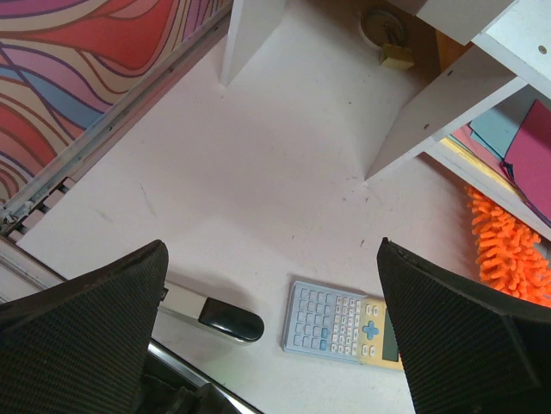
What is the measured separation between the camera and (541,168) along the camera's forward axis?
1.286 ft

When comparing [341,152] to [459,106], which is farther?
[341,152]

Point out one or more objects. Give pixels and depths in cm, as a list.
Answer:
- duster [508, 260]: 40.8 cm
- black stapler [216, 320]: 33.0 cm

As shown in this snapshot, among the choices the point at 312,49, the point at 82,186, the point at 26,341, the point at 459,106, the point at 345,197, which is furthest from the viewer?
the point at 312,49

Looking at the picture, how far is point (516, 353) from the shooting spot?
6.3cm

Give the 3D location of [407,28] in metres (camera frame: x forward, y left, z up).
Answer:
(0.600, -0.236, 0.319)

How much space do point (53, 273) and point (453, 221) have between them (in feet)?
1.718

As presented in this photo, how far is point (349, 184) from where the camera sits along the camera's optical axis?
0.474 metres

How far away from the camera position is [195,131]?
1.434ft

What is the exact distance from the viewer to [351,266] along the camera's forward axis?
17.30 inches

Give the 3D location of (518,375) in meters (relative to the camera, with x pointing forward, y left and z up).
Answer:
(0.064, -0.046, -0.032)

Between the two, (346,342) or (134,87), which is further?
(134,87)

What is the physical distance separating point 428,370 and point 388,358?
0.341 m

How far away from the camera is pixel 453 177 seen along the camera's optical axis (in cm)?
52.9

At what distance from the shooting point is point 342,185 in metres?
0.471

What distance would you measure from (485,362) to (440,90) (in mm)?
417

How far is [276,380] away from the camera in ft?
1.235

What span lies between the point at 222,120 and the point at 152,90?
0.118m
